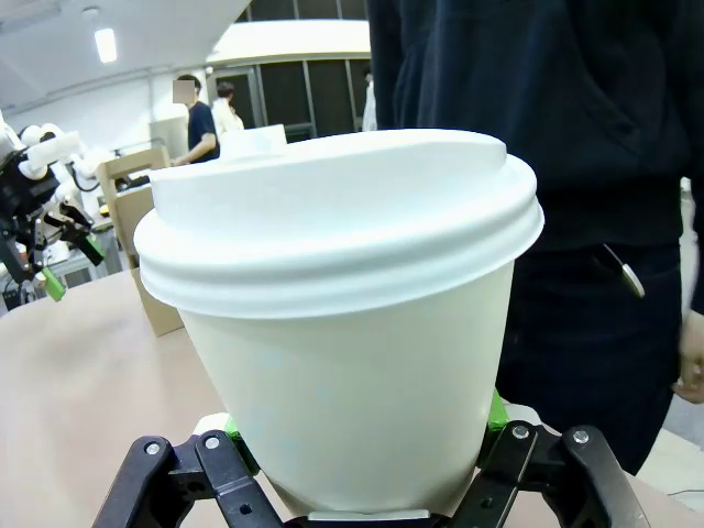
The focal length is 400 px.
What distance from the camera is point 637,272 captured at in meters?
0.260

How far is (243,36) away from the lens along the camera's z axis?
5.130 meters

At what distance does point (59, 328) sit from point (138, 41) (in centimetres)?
466.7

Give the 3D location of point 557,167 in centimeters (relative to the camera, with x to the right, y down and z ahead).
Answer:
(14.4, -7.5, 24.9)

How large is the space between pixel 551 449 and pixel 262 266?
0.284ft

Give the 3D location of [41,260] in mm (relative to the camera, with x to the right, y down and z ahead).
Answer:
(-352, -17, 358)

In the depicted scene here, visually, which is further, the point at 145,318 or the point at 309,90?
the point at 309,90

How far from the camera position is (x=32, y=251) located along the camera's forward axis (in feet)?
1.141

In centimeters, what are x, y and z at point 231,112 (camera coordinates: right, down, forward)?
(-126.9, -171.3, 386.3)

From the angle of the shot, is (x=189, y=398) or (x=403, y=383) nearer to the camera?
(x=403, y=383)

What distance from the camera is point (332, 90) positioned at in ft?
20.054

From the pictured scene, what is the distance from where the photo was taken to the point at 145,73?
490.9cm

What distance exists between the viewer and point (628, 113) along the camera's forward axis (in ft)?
0.723

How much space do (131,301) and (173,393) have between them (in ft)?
1.052

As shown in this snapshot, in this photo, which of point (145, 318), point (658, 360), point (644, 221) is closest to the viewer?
point (644, 221)

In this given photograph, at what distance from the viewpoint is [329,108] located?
6165 millimetres

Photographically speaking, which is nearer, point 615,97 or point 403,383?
point 403,383

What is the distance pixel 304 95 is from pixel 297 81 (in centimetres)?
24.6

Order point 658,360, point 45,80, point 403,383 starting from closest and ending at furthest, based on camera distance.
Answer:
point 403,383
point 658,360
point 45,80

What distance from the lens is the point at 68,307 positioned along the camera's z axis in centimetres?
60.8

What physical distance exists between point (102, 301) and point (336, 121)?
623.1 cm

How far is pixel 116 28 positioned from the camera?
3074mm

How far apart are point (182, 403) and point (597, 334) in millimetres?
364
